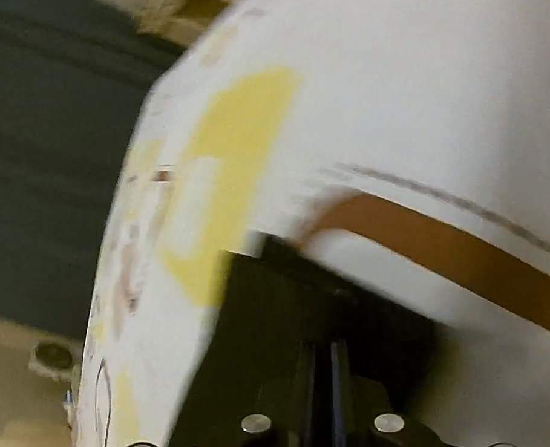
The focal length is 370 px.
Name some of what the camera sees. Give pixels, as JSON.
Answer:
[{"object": "black fabric", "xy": [264, 302]}]

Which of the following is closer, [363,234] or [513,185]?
[513,185]

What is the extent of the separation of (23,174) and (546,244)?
305.4 centimetres

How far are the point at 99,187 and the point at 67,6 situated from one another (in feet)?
4.978

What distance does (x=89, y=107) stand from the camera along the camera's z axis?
2.477 meters

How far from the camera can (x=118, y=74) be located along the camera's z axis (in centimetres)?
251.2

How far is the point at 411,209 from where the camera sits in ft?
0.459

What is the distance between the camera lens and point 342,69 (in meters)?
0.210

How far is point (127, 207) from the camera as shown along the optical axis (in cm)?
79.6

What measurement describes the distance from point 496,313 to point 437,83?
0.101m

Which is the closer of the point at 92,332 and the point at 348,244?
the point at 348,244

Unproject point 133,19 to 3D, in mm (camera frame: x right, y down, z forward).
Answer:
(-1142, -1597, 2449)

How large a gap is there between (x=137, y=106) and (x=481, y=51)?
2.846 metres

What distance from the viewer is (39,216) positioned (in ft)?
8.063

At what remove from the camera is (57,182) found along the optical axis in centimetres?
247.2

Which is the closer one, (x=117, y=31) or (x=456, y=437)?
(x=456, y=437)

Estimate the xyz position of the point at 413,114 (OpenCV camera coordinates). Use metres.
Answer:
(0.059, -0.049, 0.152)

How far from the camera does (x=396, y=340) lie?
0.126 meters
